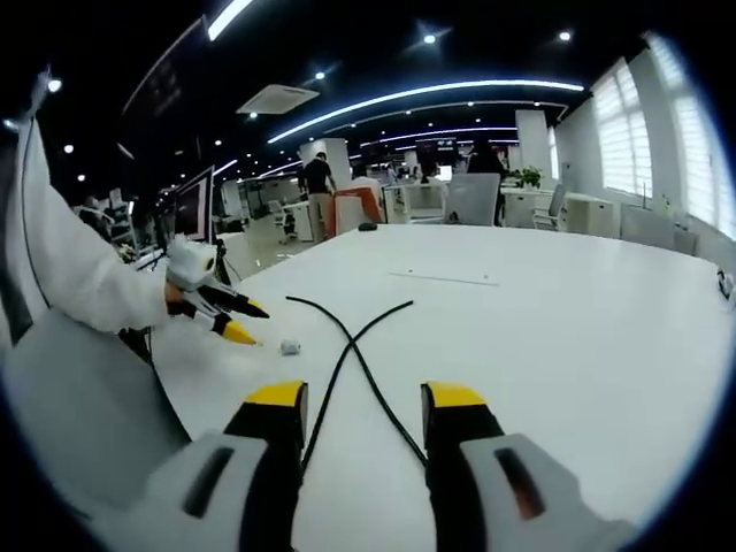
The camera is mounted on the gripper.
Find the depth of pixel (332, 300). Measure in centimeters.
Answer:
54.0 cm
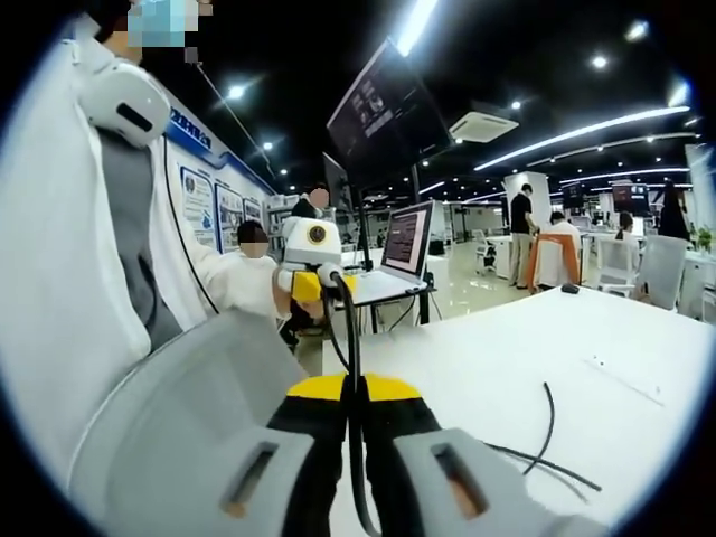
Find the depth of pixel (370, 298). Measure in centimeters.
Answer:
64.2 cm
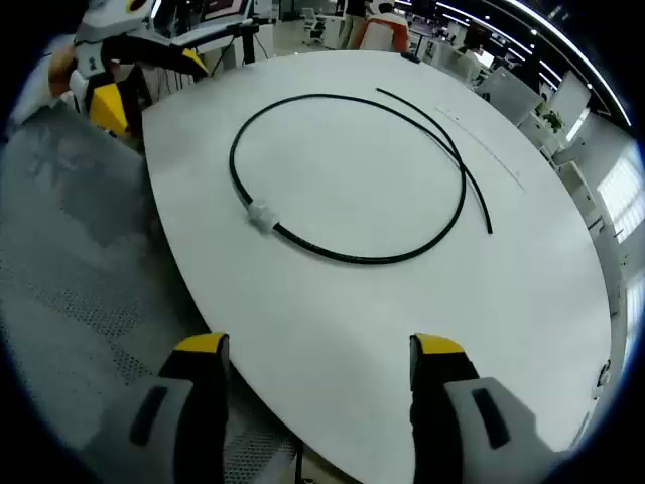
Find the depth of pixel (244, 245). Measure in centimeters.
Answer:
18.7 cm
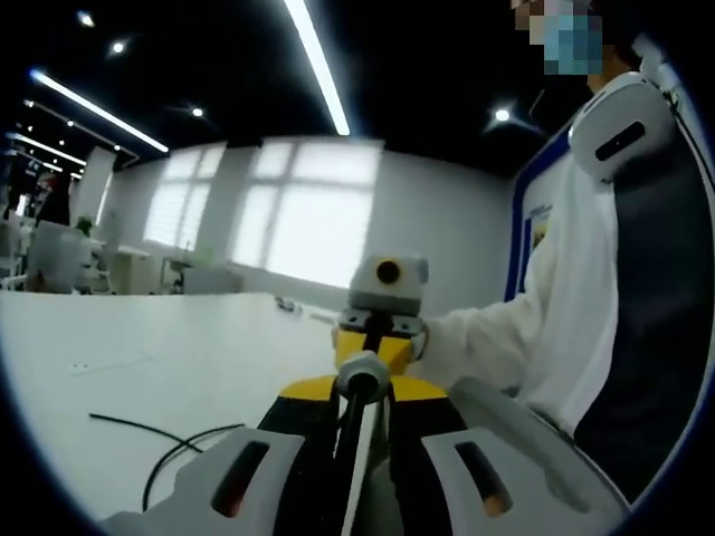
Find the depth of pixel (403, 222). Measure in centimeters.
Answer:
240.6 cm
